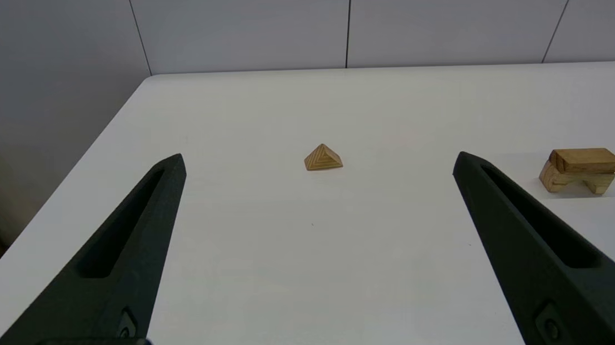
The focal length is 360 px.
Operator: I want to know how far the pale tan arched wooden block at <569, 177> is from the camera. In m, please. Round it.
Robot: 0.41
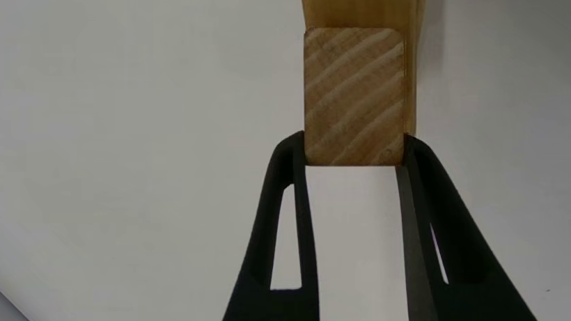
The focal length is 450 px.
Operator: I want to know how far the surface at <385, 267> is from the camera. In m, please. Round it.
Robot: 0.25
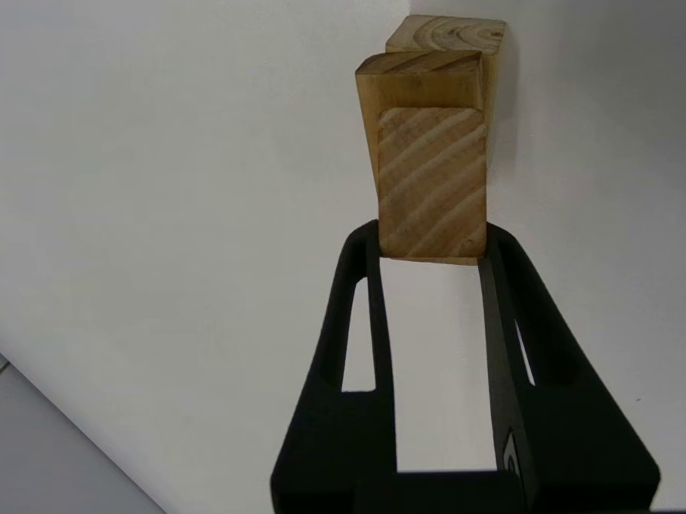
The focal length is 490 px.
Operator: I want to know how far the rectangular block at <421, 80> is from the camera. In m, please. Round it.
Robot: 0.10
